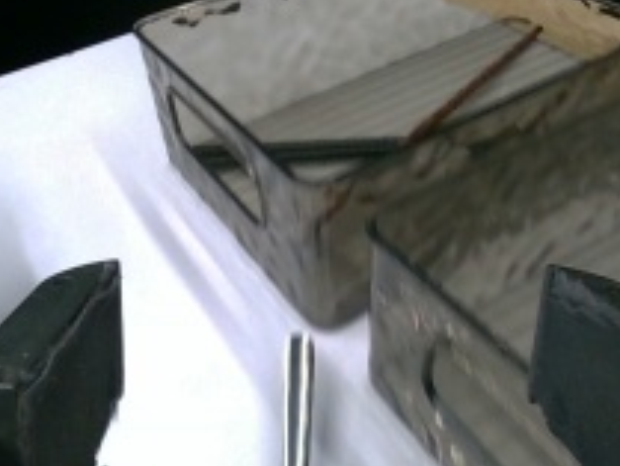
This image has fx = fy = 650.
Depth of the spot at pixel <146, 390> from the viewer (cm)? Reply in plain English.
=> About 24.1 centimetres.
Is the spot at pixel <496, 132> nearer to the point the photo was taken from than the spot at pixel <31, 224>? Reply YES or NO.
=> YES
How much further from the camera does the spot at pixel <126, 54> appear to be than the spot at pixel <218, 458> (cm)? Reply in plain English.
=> Looks like 22.1 centimetres.
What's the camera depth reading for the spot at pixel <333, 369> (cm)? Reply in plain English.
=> I'd say 24.4 centimetres.
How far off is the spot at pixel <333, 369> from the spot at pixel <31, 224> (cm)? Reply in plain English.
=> Approximately 17.6 centimetres.
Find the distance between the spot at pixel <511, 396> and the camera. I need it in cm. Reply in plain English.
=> 16.0 centimetres or so.
